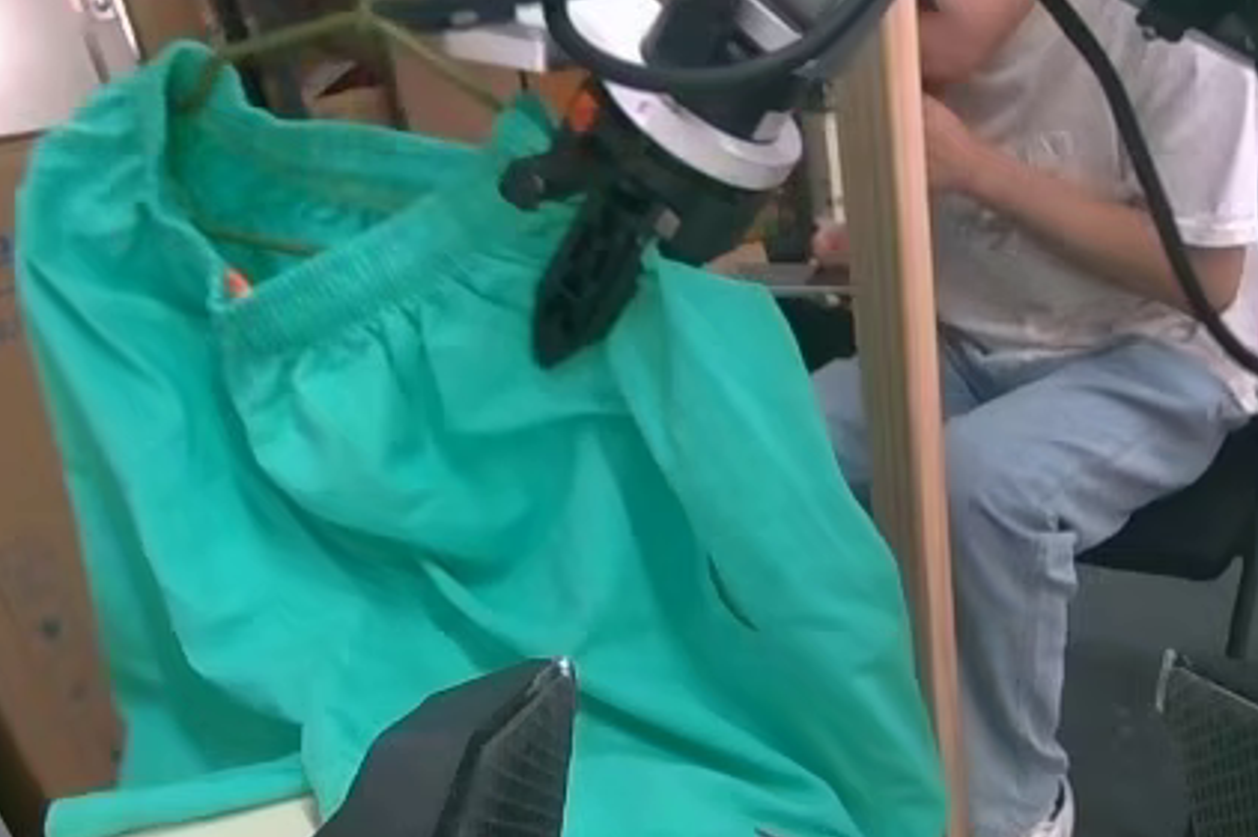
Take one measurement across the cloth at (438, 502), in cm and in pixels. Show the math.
Physical size ~ 29.1 cm
Opposite edges: (59, 432), (897, 587)
Size in the image = sqrt((897 - 59)**2 + (587 - 432)**2) = 852 px
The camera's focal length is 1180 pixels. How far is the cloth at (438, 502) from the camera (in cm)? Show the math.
Distance from the camera = focal length * physical size / size in the image = 1180 * 29.1 / 852 = 40.3 cm
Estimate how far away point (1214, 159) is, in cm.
110.6
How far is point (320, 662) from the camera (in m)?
0.40
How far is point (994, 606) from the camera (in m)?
1.19
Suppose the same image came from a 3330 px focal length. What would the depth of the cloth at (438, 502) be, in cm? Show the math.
Distance from the camera = focal length * physical size / size in the image = 3330 * 29.1 / 852 = 113.7 cm
